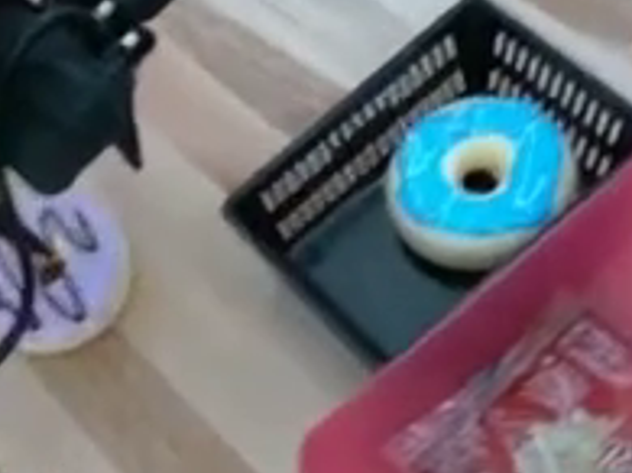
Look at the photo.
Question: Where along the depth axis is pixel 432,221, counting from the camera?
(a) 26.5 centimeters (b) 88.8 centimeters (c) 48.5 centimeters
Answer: c

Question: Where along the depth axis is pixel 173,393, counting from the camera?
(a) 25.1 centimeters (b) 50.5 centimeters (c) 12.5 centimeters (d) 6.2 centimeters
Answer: b

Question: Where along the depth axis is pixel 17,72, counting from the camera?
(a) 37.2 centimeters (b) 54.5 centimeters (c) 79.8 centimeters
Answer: a

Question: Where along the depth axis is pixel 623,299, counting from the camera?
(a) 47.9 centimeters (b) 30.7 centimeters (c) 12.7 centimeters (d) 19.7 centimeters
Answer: a

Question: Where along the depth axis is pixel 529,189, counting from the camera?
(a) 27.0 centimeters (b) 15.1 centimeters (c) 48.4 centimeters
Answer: c

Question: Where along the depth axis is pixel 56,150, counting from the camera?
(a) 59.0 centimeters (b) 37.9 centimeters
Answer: b

